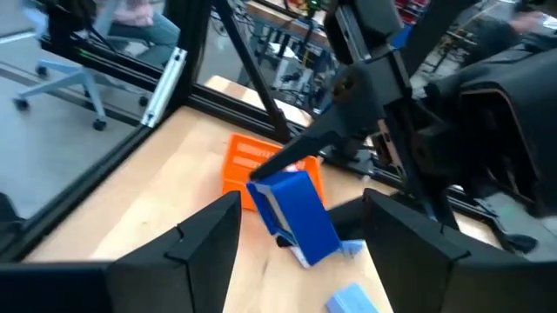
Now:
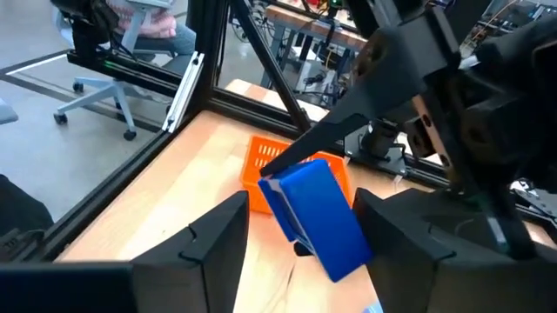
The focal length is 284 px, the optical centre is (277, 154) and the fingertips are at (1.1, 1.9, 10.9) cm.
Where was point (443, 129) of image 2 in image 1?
[399, 146]
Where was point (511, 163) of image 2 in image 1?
[443, 177]
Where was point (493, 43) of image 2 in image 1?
[436, 82]
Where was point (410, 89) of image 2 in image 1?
[374, 115]
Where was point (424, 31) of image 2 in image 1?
[386, 69]
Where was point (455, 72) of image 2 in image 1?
[409, 101]
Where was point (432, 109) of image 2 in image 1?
[391, 128]
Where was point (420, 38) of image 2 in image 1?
[383, 75]
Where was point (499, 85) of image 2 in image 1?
[439, 115]
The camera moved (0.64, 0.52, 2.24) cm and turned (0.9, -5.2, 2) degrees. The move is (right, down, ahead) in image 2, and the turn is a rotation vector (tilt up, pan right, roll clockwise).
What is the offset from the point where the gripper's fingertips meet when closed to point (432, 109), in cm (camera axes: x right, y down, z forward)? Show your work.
In image 1: (391, 128)
Lens distortion: small
Without the rotation = (391, 128) rotated by (-0.9, 5.2, -2) degrees = (421, 127)
Disparity in y = 127 − 109 = 18 px
Pixels from centre = 127 − 154 = -27 px
Depth = (focal length × move down − pixels from centre × move ahead) / disparity = (284 × 0.52 − (-27) × 2.24) / 18 = (147.68 − (-60.48)) / 18 = 208.16 / 18 = 11.6 cm
Right of the camera = (x − centre x) × depth / focal length = (432 − 277) × 11.6 / 284 = 6.3 cm
Down from the camera = (y − centre y) × depth / focal length = (109 − 154) × 11.6 / 284 = -1.8 cm
Offset = (right, down, depth) − fingertips = (6.3, -1.8, 11.6) − (1.1, 1.9, 10.9) = (5.2, -3.7, 0.7) cm
Between the fingers? no
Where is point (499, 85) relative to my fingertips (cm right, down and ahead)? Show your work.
In image 1: (439, 115)
Lens distortion: small
Without the rotation = (439, 115) rotated by (-0.9, 5.2, -2) degrees = (473, 111)
Disparity in x = 473 − 499 = -26 px
Pixels from centre = 473 − 277 = 196 px
Depth = (focal length × move right − pixels from centre × move ahead) / disparity = (284 × 0.64 − 196 × 2.24) / (-26) = (181.76 − 439.04) / (-26) = -257.28 / (-26) = 9.9 cm
Right of the camera = (x − centre x) × depth / focal length = (499 − 277) × 9.9 / 284 = 7.7 cm
Down from the camera = (y − centre y) × depth / focal length = (85 − 154) × 9.9 / 284 = -2.4 cm
Offset = (right, down, depth) − fingertips = (7.7, -2.4, 9.9) − (1.1, 1.9, 10.9) = (6.6, -4.3, -1.0) cm
Between the fingers? no
